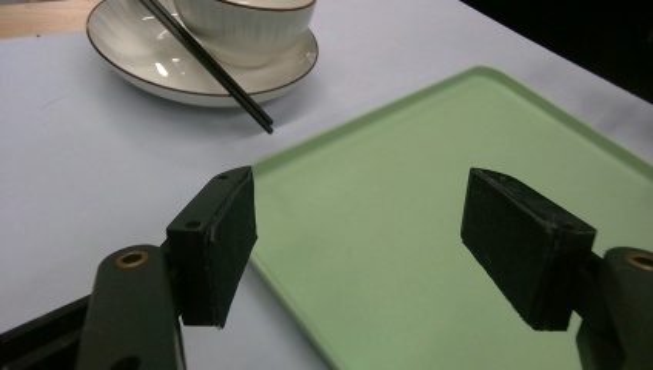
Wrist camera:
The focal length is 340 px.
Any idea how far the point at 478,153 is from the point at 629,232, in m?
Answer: 0.137m
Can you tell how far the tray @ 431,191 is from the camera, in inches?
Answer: 10.0in
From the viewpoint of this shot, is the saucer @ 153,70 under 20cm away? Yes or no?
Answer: No
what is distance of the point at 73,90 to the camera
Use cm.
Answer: 24.5cm
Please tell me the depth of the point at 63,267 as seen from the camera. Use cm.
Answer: 16.6cm
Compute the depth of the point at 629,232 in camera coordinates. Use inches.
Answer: 11.0in
